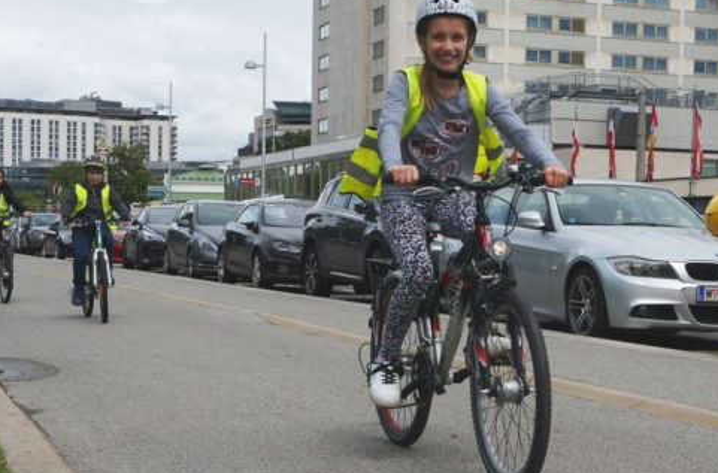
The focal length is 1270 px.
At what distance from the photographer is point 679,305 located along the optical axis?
36.2 feet

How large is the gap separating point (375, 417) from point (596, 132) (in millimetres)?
68662

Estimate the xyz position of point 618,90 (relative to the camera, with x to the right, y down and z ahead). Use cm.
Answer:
(1571, -884, 7704)

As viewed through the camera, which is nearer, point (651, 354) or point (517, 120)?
point (517, 120)

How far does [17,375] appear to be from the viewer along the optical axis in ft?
28.4

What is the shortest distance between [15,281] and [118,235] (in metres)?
12.8

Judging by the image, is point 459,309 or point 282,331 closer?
point 459,309

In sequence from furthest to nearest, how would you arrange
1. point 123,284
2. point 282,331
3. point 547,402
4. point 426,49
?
point 123,284 → point 282,331 → point 426,49 → point 547,402

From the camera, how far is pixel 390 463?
5492mm

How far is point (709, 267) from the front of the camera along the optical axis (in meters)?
11.2

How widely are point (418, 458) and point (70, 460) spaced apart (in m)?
1.55

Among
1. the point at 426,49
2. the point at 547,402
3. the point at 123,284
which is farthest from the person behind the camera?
the point at 123,284

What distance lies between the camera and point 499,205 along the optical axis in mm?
13684

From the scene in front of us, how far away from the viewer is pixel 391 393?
546cm

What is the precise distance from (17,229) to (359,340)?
37.8 metres

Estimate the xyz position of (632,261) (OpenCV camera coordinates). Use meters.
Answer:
(2.44, 0.23, 11.33)

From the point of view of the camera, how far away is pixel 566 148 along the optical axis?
234 ft

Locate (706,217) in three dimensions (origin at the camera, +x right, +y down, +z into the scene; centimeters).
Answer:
(281, -16, 1026)

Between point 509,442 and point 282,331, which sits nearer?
point 509,442

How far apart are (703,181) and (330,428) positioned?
50.5m

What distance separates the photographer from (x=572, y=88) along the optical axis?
76461 millimetres

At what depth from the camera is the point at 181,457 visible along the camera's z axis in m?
5.69

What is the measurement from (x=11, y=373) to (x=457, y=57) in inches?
188
